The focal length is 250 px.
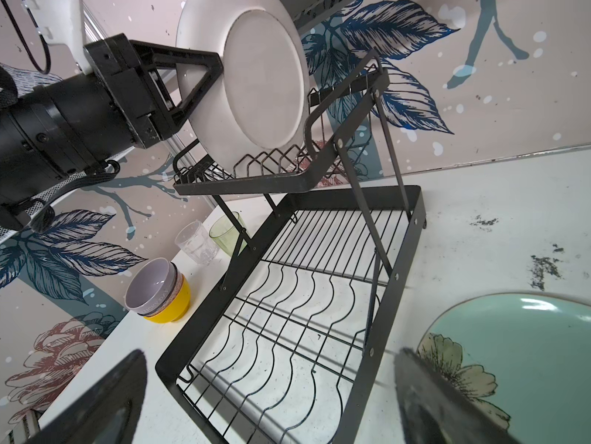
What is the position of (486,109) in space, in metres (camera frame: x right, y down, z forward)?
(0.329, -0.184, 0.466)

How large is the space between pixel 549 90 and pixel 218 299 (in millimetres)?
618

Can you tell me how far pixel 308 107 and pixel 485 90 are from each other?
1.056 ft

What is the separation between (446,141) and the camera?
20.48 inches

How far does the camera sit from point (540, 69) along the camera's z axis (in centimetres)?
40.9

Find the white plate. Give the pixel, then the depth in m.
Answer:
(264, 76), 0.277 m

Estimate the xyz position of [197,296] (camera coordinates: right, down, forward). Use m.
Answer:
(-0.235, 0.165, 0.570)

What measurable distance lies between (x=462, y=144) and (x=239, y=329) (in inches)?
20.76

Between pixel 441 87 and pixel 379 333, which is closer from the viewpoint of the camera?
pixel 379 333

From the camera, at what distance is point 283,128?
0.308 metres

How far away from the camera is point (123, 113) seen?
0.520 feet

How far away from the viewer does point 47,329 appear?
1.866ft

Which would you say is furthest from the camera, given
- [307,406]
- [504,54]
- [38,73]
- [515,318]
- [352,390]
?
[38,73]

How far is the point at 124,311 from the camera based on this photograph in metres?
0.709

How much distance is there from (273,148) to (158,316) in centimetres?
41.4

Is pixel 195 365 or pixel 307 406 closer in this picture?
pixel 307 406

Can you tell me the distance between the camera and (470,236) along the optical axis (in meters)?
0.391

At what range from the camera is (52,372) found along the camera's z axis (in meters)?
0.572

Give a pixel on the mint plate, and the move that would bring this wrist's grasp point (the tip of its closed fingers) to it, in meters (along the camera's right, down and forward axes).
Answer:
[532, 337], offset (0.240, 0.057, 0.175)
